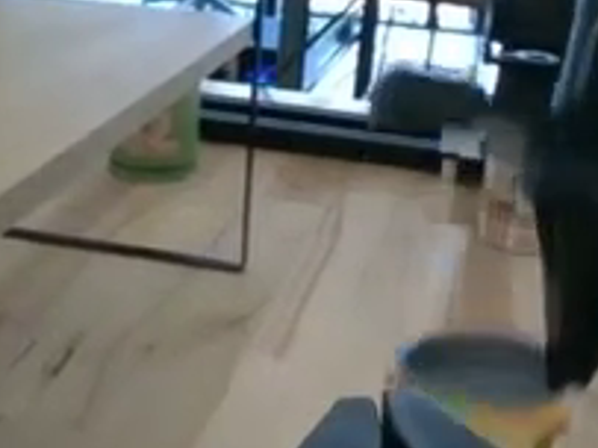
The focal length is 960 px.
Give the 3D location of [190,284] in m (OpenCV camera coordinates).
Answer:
(-0.063, 0.035, 0.549)

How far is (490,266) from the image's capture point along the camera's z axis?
0.610 metres

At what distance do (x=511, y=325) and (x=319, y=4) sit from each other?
167.8 centimetres

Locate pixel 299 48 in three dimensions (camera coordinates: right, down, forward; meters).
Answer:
(-0.002, -0.373, 2.066)

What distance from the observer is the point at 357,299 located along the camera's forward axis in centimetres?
55.2

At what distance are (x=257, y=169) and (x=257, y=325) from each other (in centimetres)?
25.1

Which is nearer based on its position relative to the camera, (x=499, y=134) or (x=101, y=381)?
(x=499, y=134)

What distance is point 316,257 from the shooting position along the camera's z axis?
60.1 centimetres

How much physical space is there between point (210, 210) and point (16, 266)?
15.1cm

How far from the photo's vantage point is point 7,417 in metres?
0.412

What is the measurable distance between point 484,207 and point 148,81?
319 millimetres

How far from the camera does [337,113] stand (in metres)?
0.837

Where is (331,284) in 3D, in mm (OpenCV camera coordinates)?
(19, 36, 566)

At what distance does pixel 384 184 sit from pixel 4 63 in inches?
15.89

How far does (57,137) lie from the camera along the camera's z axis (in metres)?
0.306

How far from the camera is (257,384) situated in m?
0.456

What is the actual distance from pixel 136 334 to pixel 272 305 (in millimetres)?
83

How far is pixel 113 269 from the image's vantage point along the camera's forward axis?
55.7cm

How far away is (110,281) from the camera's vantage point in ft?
1.785
